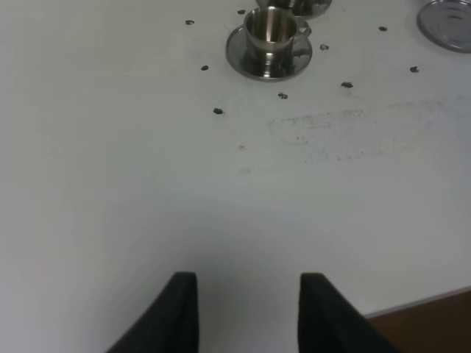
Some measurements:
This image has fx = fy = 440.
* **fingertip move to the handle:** 3 in right, 1 in up, 16 in forward
